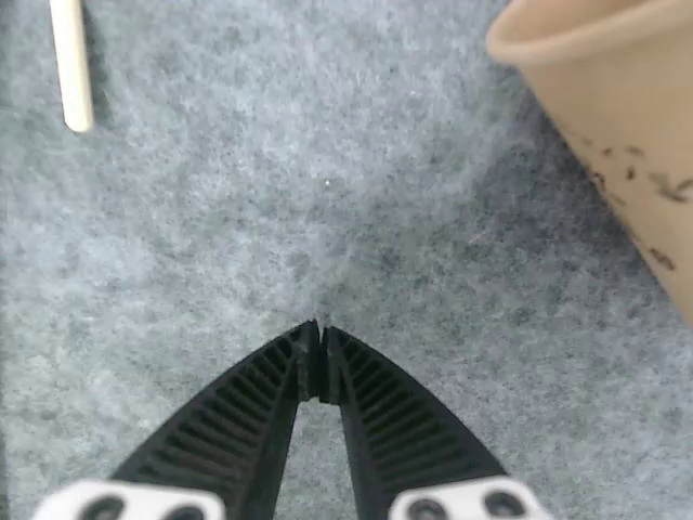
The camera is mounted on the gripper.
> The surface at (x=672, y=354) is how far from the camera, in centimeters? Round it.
14 centimeters
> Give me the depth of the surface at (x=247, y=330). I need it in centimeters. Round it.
13 centimeters
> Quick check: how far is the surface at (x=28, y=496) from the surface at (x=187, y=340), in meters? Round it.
0.07 meters
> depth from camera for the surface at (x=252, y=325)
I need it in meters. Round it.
0.13 meters
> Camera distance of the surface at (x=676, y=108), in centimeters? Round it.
6 centimeters
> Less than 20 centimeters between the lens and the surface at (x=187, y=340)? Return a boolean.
true
